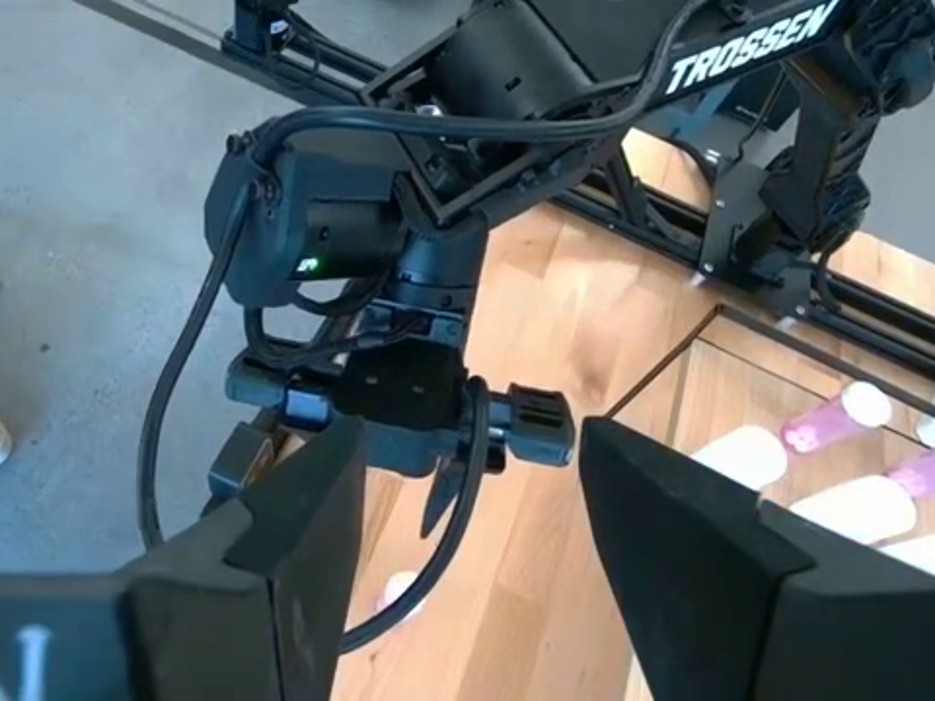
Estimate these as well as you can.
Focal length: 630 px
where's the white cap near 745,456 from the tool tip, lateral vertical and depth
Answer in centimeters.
right 17.4; down 11.7; forward 20.0
